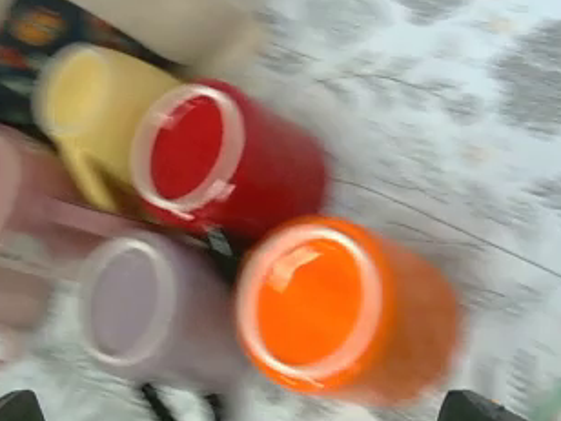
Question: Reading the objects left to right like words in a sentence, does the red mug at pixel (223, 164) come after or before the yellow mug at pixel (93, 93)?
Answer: after

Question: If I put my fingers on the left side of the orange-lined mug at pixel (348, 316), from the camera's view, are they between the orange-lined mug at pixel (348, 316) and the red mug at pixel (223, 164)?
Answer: yes

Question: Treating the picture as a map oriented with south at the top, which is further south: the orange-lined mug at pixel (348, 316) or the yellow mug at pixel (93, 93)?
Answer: the yellow mug

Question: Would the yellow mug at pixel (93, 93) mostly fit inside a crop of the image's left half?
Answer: yes

